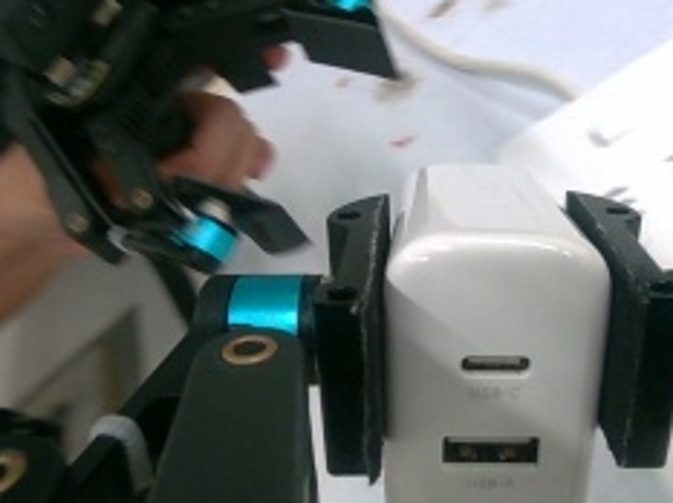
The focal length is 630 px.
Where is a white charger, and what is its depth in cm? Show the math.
Location: (498, 278)
Endpoints: (391, 361), (602, 361)
Span in the image = 602 − 391 = 211 px
Real span ≈ 3.2 cm
Depth = focal length × real span / span in the image = 630 × 3.2 / 211 = 9.6 cm
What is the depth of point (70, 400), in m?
1.57
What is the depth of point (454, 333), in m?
0.09
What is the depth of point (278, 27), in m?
0.23
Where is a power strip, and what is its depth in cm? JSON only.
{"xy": [671, 143], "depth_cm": 21.5}
